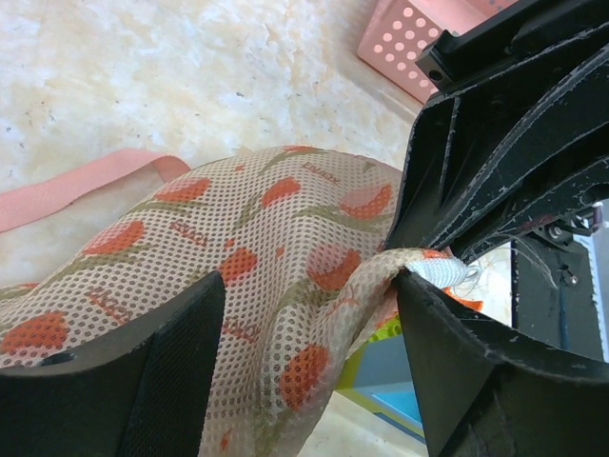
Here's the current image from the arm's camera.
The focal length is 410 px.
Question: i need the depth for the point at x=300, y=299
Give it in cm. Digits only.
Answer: 14.7

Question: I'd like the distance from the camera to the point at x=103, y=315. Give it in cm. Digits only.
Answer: 15.9

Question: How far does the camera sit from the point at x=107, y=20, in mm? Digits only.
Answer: 303

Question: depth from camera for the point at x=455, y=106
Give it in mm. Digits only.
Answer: 160

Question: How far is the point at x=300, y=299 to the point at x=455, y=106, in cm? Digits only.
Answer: 9.6

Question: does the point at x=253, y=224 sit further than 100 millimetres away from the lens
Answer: Yep.

